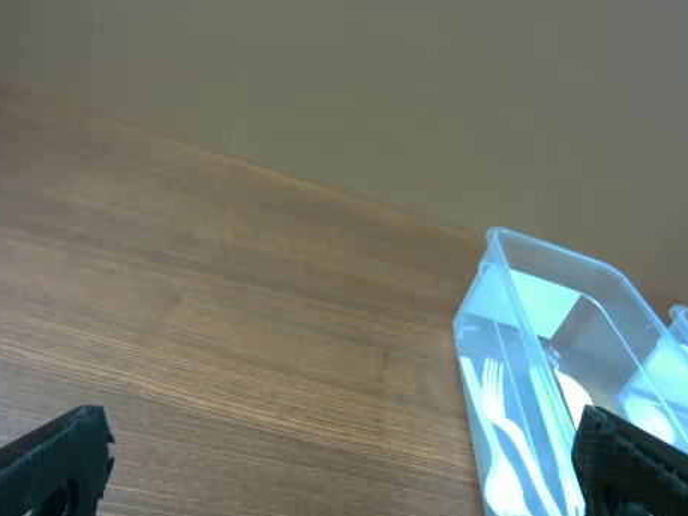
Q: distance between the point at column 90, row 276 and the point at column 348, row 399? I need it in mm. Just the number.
209
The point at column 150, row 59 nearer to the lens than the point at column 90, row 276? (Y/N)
N
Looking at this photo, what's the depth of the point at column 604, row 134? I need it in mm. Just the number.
576
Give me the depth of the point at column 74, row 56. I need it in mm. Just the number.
558
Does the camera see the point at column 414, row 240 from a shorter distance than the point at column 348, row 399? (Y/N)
N
